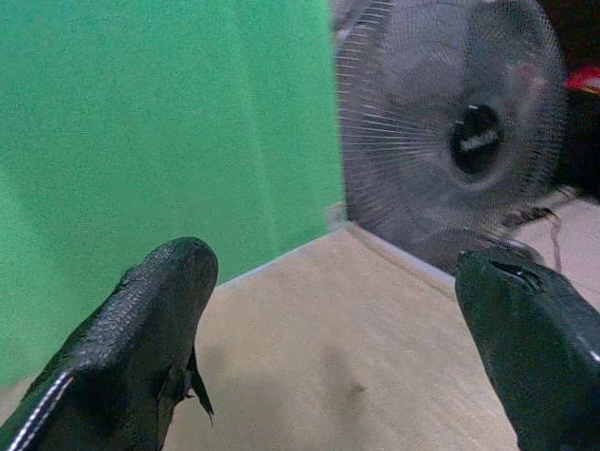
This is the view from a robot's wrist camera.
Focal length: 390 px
point column 257, row 370 camera distance (cm) = 27.6
point column 282, row 15 range from camera (cm) = 29.9
depth reading for point column 274, row 323 (cm) = 31.8
farther item, point column 371, row 79 vs point column 291, row 233 = point column 371, row 79
camera depth of point column 333, row 214 (cm) = 40.6
